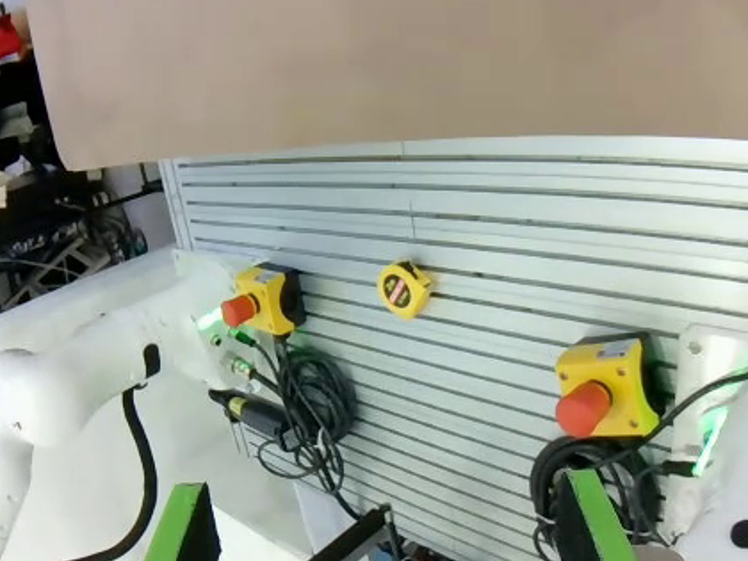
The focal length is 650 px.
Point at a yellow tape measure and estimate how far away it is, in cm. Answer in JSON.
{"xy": [405, 285], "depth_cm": 71.1}
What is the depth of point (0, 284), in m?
3.260
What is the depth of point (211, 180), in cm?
92.4
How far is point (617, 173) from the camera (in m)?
0.508
